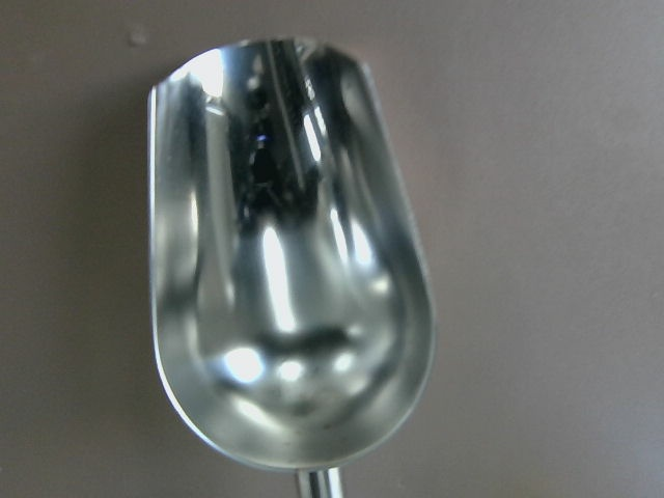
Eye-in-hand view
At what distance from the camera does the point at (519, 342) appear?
29 cm.
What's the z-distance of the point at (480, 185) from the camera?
27 cm.
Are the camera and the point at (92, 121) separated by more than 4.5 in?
Yes.
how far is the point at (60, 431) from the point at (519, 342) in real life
28 cm.
